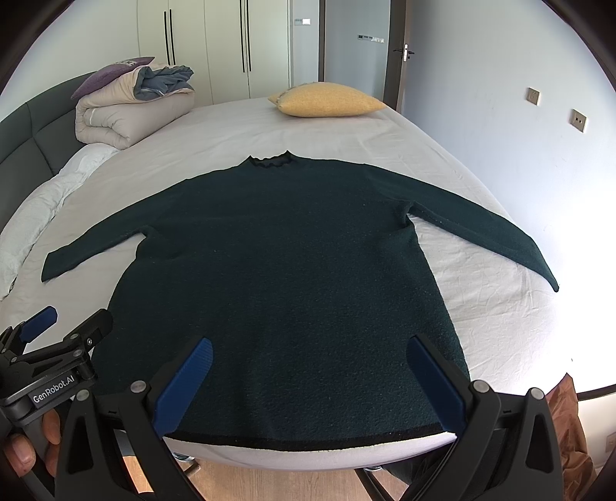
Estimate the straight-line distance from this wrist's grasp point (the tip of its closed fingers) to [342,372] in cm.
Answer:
10.0

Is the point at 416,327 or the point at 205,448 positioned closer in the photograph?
the point at 205,448

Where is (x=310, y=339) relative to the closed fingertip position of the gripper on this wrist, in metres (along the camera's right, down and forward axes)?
(-0.001, 0.035, 0.097)

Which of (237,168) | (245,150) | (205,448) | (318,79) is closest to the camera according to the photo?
(205,448)

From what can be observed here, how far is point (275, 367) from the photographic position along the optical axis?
0.21 m

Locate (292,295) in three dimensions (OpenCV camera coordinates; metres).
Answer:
(-0.020, 0.032, 0.263)

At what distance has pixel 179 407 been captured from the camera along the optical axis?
0.228ft

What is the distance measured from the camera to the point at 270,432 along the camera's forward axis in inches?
6.58

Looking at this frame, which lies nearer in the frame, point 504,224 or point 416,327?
point 416,327

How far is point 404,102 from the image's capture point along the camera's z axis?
6.825ft

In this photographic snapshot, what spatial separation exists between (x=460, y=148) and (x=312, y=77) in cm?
196.3

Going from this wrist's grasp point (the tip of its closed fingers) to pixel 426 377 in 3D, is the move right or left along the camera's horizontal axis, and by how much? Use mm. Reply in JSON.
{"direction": "right", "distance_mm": 50}

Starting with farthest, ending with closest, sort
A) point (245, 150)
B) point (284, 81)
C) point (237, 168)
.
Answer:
point (284, 81), point (245, 150), point (237, 168)

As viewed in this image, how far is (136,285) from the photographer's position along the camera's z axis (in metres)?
0.27

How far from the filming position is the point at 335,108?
763mm

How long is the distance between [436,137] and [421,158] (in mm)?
1751

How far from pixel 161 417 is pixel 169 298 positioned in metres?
0.24

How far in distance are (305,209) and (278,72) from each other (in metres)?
2.36

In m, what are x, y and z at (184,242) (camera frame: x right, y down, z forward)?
(-0.197, -0.039, 0.333)

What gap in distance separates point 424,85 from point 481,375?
2.60 metres

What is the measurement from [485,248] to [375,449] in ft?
1.11

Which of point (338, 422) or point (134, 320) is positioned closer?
point (338, 422)

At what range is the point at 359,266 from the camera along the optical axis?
28.9 cm

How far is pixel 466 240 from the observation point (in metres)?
0.33

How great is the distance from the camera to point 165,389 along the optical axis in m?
0.07

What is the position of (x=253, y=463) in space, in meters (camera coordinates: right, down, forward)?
(-0.052, 0.181, 0.158)

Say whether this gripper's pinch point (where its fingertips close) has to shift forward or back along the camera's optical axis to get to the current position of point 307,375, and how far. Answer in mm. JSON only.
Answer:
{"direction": "forward", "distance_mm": 73}
